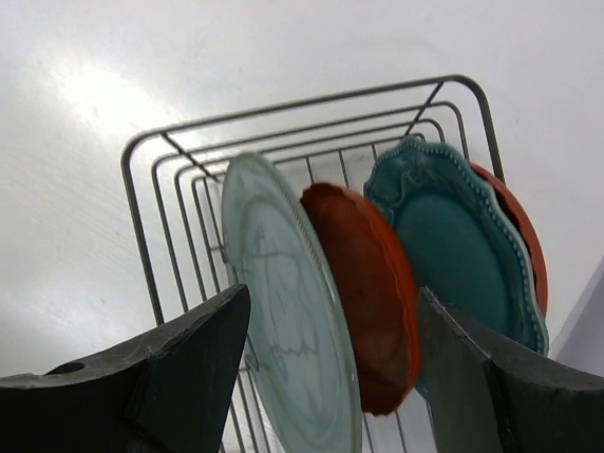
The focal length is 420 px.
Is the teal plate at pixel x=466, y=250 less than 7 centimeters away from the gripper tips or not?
No.

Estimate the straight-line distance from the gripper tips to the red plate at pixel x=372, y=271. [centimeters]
15.4 centimeters.

